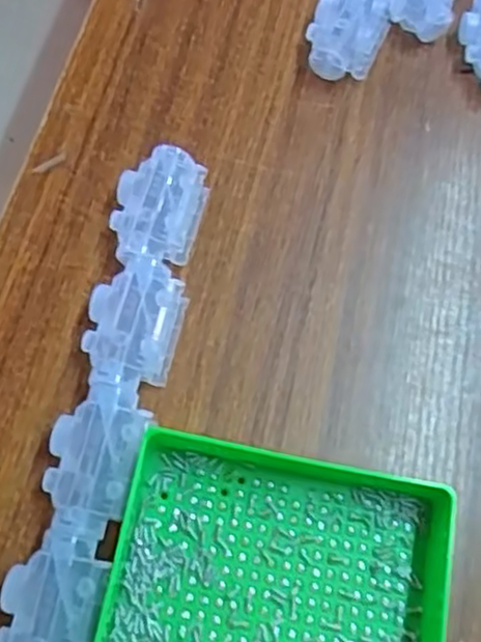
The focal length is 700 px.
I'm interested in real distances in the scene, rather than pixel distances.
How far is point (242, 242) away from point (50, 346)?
0.387ft

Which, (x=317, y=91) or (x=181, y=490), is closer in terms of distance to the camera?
(x=181, y=490)

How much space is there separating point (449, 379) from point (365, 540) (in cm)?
10.0

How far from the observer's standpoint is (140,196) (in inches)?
14.94

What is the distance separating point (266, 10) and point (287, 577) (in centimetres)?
34.4

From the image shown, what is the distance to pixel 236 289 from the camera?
0.386 meters

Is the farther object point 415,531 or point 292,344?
point 292,344

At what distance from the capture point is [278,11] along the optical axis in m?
0.451

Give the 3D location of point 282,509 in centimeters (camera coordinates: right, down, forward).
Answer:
(2.0, 9.0, 34.0)

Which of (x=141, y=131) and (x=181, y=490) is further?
(x=141, y=131)

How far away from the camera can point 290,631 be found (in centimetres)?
32.1

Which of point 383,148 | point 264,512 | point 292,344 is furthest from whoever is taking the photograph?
point 383,148

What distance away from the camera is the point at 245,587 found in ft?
1.071

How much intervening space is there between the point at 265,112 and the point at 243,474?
0.219 meters

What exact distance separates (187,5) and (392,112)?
0.149 metres

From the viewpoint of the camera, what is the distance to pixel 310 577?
330mm

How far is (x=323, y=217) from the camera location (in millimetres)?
404

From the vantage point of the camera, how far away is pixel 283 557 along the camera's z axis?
13.06 inches

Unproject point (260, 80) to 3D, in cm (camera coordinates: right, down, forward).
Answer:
(1.3, -15.1, 43.3)

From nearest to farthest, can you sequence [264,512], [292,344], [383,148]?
1. [264,512]
2. [292,344]
3. [383,148]

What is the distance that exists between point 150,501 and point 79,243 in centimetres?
14.6

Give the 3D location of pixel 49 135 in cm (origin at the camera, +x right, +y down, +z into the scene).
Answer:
(-11.2, -10.9, 41.0)

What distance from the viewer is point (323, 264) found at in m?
0.394
